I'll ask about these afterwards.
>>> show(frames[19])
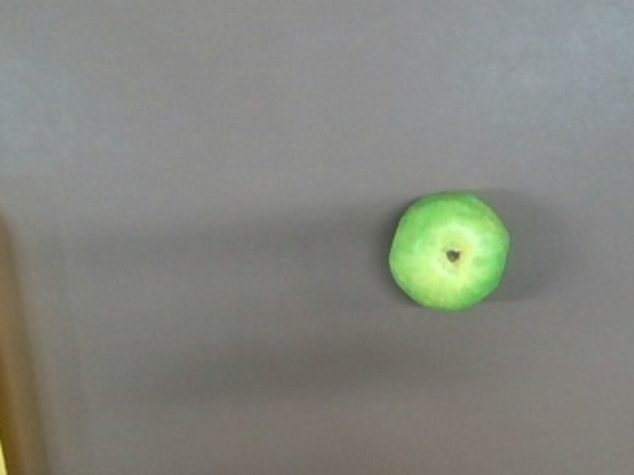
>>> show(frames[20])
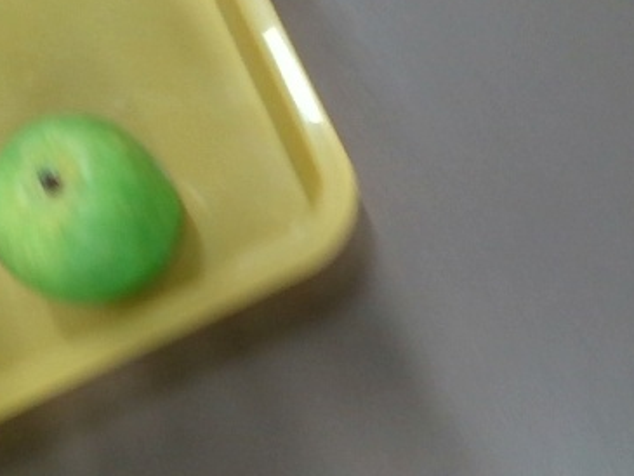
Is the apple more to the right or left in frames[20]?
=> left
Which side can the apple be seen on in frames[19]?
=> right
